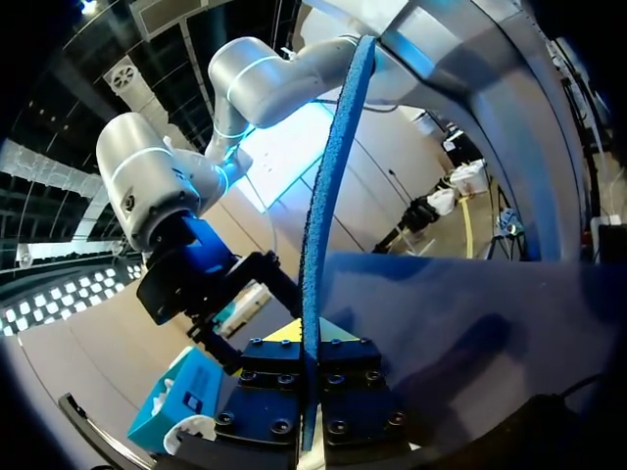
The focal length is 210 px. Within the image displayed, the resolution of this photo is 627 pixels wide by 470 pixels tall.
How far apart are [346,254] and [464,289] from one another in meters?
0.52

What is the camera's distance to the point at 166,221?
0.17 meters

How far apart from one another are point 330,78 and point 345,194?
190.2cm

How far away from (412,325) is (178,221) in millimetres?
328

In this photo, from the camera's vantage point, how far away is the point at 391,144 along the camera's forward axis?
7.206 feet

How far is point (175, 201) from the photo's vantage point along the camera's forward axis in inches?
6.56

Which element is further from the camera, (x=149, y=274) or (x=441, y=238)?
(x=441, y=238)

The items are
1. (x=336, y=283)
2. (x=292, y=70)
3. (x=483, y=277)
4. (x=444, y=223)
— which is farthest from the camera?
(x=444, y=223)

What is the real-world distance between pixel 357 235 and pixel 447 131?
5.459 feet

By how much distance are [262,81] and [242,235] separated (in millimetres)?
2041

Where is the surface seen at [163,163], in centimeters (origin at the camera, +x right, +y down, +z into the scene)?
(-15.7, -8.1, 16.6)

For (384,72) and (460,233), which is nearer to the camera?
(384,72)

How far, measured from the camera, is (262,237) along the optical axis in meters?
2.18

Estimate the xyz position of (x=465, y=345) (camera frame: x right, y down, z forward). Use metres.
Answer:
(0.178, 0.122, 0.167)

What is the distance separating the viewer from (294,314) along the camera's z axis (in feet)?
0.59

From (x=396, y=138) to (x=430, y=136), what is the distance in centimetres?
53.1

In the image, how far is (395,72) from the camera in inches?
12.03

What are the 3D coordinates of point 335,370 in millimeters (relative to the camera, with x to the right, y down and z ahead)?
(9, 51, 68)

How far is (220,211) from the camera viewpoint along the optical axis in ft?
6.93

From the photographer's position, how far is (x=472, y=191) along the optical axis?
1.62 m

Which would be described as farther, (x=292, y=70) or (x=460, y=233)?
(x=460, y=233)

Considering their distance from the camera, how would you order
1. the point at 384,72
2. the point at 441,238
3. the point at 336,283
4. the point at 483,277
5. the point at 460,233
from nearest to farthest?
the point at 483,277, the point at 384,72, the point at 336,283, the point at 460,233, the point at 441,238

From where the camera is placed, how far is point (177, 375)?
0.39m
